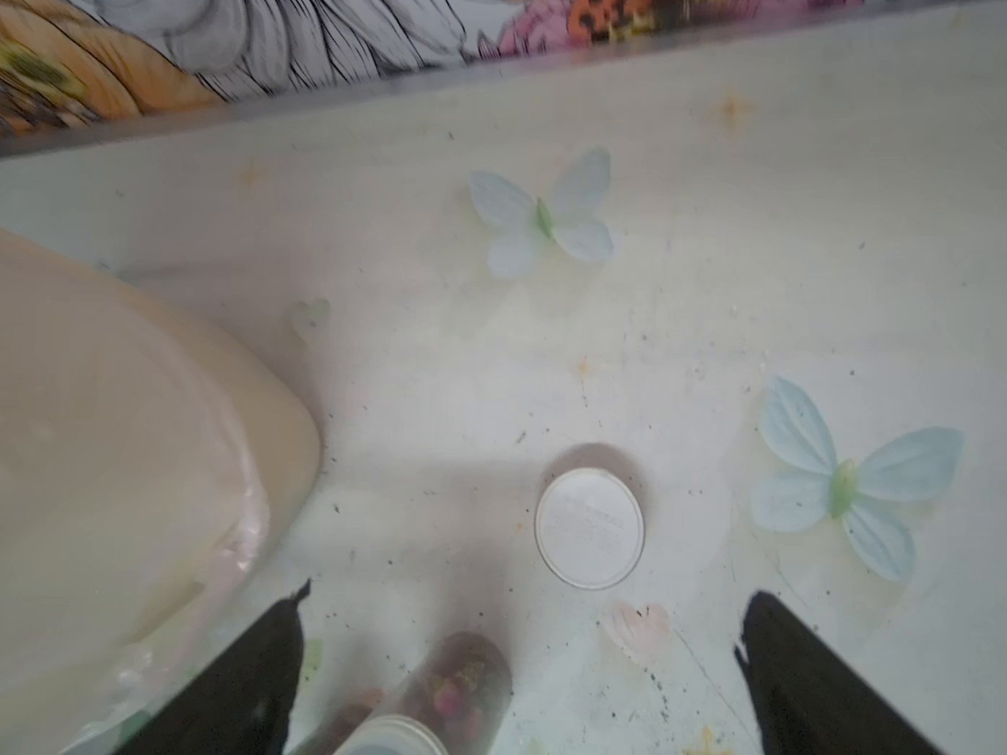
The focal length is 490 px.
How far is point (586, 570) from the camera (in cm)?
28.5
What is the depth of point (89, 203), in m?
0.44
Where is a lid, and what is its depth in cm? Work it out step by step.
Location: (591, 530)
Endpoints: (535, 527), (644, 527)
Size in the image = 644 - 535 = 109 px
Real size ≈ 6.5 cm
Distance = focal length × real size / size in the image = 490 × 6.5 / 109 = 29.2 cm
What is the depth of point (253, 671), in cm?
7.6
